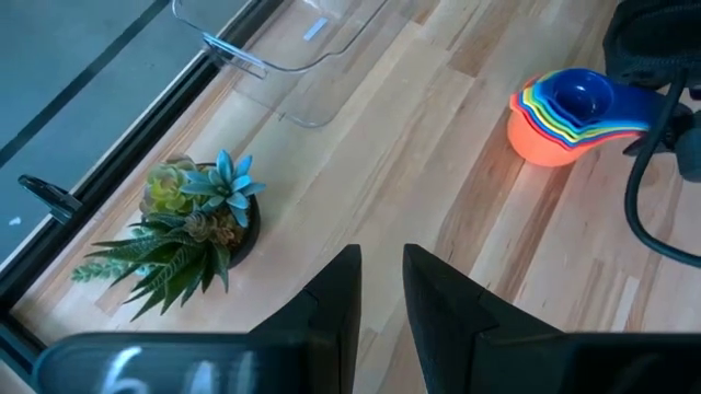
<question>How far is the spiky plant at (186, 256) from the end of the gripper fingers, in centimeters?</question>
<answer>19.5 centimeters</answer>
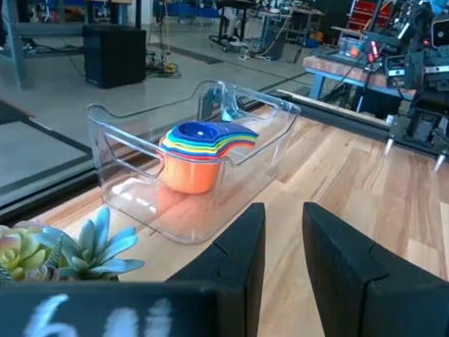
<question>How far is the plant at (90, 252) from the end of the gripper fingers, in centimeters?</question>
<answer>13.7 centimeters</answer>
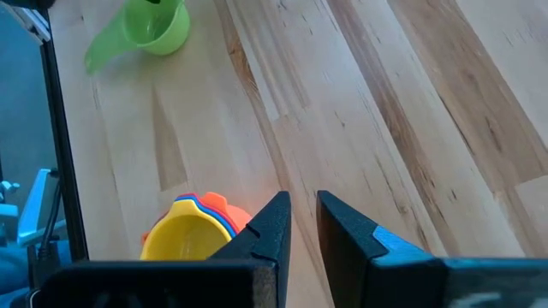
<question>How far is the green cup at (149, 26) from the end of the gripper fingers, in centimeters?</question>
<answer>28.4 centimeters</answer>
